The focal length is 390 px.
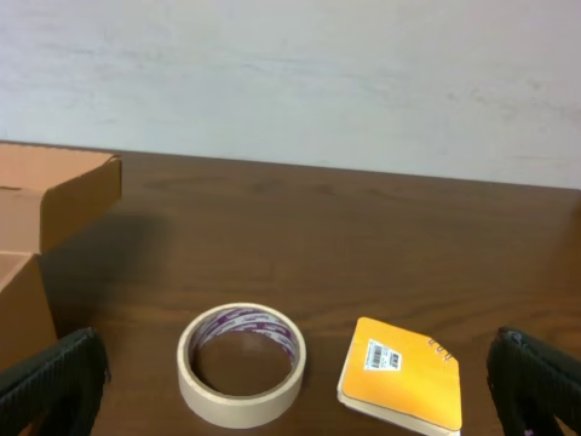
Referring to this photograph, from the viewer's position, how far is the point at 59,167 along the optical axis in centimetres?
33.4

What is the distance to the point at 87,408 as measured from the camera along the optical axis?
0.086 m

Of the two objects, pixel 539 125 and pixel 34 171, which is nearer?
pixel 34 171

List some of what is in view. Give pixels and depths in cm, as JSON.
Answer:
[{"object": "yellow notepad", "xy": [403, 376], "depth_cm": 27.8}, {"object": "masking tape roll", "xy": [243, 362], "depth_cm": 29.5}]

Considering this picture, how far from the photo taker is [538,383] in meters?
0.075

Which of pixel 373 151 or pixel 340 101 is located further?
pixel 373 151

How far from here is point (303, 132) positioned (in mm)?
601

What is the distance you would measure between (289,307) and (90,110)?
438mm

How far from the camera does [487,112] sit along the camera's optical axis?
0.591 meters

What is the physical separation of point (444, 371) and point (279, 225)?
0.243m

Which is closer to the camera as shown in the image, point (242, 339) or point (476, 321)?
point (242, 339)

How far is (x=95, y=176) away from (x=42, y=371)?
0.805 feet

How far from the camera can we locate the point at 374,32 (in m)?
0.530

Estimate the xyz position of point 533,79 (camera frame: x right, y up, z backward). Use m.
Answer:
(0.356, 0.203, -0.567)

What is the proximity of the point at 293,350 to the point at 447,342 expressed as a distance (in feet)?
0.453

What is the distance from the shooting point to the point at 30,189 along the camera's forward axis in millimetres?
334

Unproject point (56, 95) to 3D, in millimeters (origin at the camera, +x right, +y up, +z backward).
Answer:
(-336, 177, -562)

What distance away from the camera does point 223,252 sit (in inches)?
16.12
